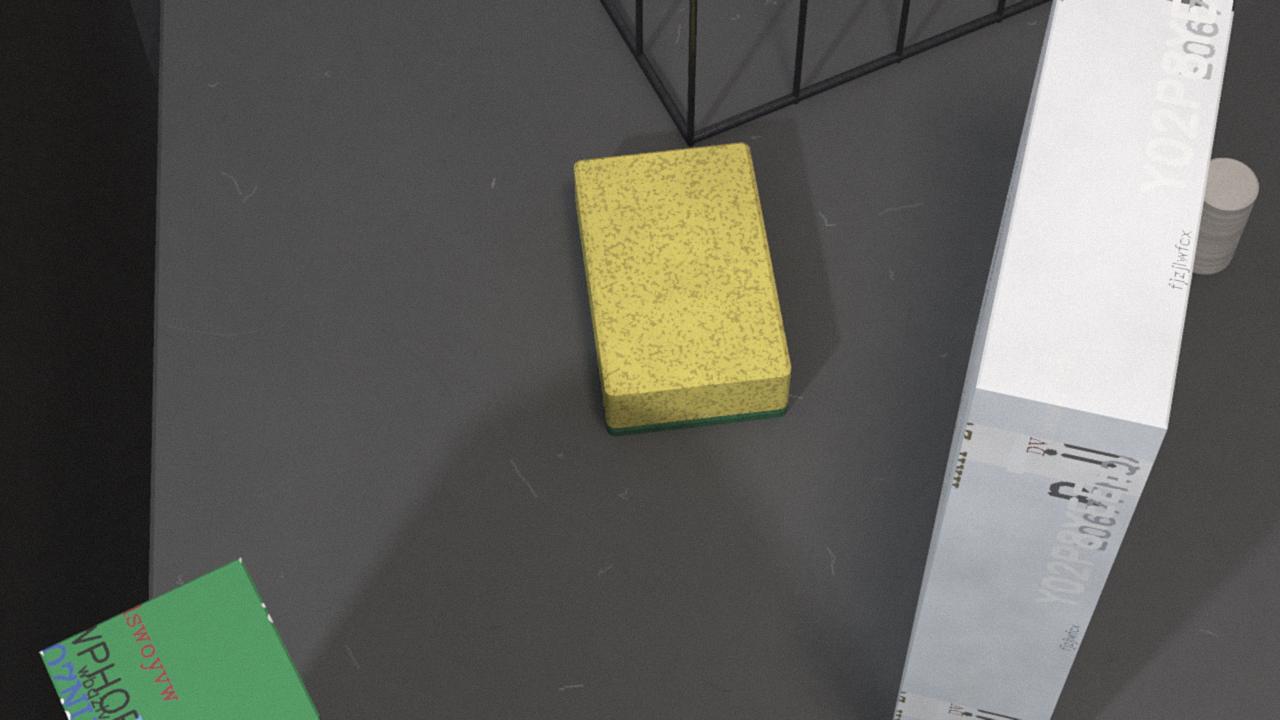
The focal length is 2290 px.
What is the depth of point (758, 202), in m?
0.941
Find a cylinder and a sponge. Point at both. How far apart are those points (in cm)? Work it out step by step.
Cylinder: at (1224, 213), depth ≈ 92.3 cm
Sponge: at (681, 290), depth ≈ 91.9 cm
Difference in the image plane ≈ 22.1 cm
Depth difference = 92.3 - 91.9 = 0.4 cm
Distance = sqrt(difference in the image plane^2 + depth difference^2) = sqrt(22.1^2 + 0.4^2) = 22.1 cm
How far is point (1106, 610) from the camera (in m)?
0.887
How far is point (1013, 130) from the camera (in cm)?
100.2
